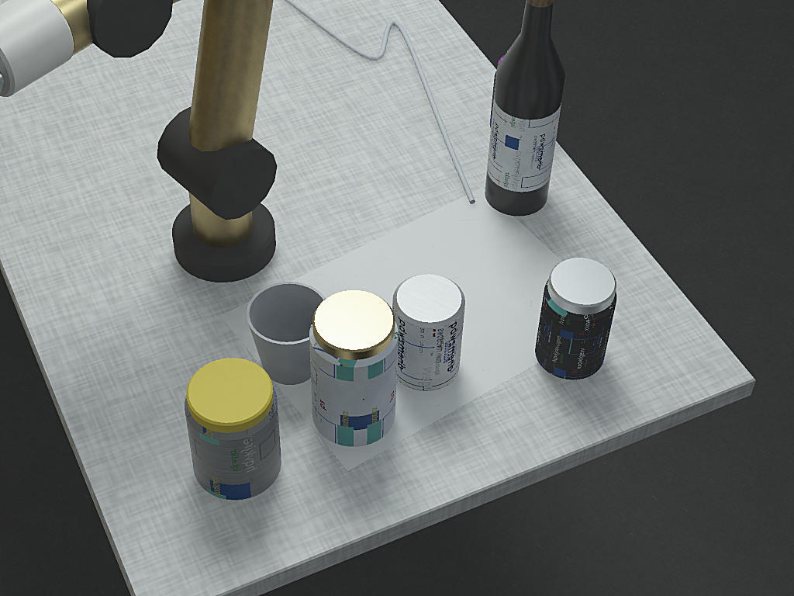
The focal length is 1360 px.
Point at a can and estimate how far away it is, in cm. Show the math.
Position in the image: (428, 330)
Edges: (428, 274), (428, 390)
Size in the image = 390 - 274 = 116 px
True size ≈ 12.6 cm
Distance = focal length × true size / size in the image = 1360 × 12.6 / 116 = 147.7 cm
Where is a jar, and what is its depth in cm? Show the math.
Position in the image: (233, 428)
Edges: (227, 359), (237, 499)
Size in the image = √((237 - 227)² + (499 - 359)²) = 140 px
True size ≈ 14.2 cm
Distance = focal length × true size / size in the image = 1360 × 14.2 / 140 = 137.9 cm
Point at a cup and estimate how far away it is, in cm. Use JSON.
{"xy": [284, 323], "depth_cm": 146.6}
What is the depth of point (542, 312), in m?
1.422
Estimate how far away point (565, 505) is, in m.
2.234
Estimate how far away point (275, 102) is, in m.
1.756
